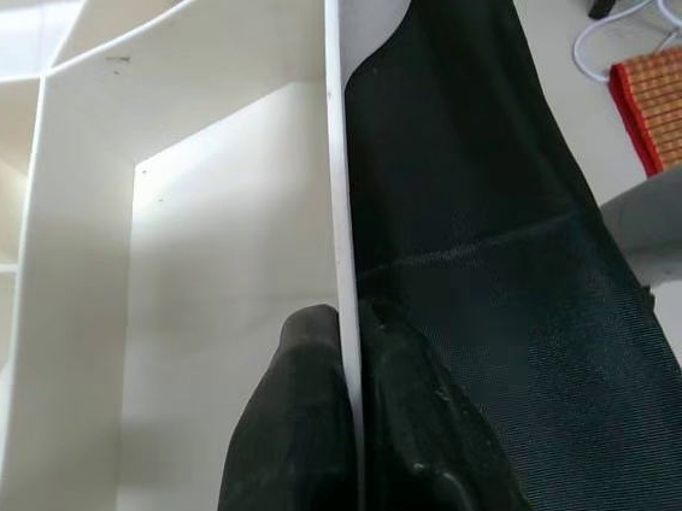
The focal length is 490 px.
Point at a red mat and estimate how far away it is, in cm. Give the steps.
Position in the image: (652, 103)
Opposite edges: (645, 54), (645, 171)
Apparent size = 171 − 54 = 117 px
True size ≈ 20.8 cm
Distance from the camera = focal length × true size ÷ apparent size = 490 × 20.8 ÷ 117 = 87.1 cm
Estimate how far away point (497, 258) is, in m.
0.126
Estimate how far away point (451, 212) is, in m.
0.134
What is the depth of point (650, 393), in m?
0.105
